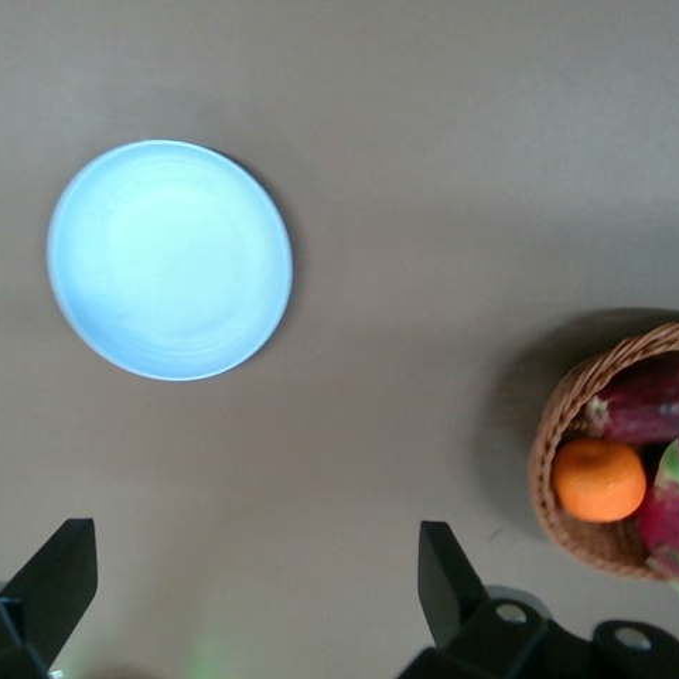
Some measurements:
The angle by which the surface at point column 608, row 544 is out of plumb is 34 deg.
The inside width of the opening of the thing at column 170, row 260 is 189mm.
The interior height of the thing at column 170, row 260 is 20mm.
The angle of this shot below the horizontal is 72 deg.
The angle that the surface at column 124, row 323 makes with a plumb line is 73 deg.
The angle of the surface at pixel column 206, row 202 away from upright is 86 deg.
